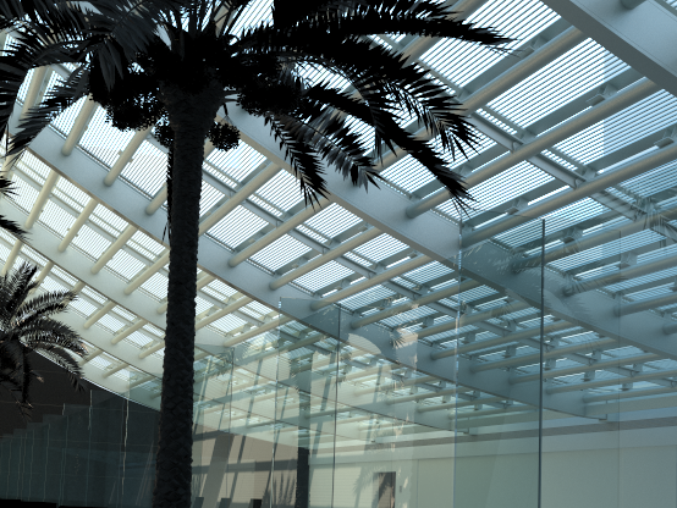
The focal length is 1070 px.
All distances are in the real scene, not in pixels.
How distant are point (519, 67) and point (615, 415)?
7.14 m

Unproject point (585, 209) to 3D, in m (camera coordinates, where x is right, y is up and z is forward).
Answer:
(1.26, 0.22, 5.63)

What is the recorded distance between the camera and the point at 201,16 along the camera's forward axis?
8.78 m

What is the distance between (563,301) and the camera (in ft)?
18.7

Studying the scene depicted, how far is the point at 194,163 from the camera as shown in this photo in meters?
8.86

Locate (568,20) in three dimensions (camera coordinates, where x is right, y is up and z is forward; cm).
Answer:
(209, 211, 1024)

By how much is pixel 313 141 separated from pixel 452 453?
482cm

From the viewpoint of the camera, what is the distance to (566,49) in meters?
11.1

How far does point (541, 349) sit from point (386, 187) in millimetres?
10204

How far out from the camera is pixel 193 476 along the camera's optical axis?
10630 millimetres

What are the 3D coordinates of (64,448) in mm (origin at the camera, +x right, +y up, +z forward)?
(-4859, -3436, 18372)

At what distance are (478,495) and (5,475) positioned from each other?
2556 cm

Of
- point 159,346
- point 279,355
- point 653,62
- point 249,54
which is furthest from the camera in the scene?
point 159,346

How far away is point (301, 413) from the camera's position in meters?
8.21

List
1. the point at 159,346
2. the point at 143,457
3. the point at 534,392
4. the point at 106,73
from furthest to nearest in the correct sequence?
1. the point at 159,346
2. the point at 143,457
3. the point at 106,73
4. the point at 534,392

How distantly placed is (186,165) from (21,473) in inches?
768

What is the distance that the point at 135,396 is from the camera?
13.4 m

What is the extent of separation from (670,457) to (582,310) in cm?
101

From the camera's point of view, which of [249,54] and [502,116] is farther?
[502,116]

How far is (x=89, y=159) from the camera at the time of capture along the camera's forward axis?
20.5 metres

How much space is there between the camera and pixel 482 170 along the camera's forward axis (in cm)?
1399

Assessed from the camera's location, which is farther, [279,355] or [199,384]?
[199,384]

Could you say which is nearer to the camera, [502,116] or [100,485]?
[502,116]
